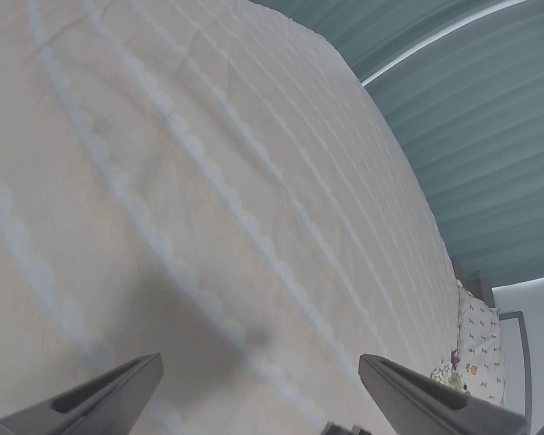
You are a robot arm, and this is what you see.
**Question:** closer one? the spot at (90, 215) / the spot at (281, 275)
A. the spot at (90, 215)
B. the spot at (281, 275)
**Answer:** A

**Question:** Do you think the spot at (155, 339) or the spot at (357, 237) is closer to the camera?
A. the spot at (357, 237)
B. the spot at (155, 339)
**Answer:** B

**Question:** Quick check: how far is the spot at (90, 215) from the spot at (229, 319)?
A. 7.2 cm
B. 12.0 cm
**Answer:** B

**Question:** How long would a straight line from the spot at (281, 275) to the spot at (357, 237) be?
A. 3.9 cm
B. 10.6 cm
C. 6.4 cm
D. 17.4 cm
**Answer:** D

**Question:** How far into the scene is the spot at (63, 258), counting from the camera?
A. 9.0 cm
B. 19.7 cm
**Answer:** A

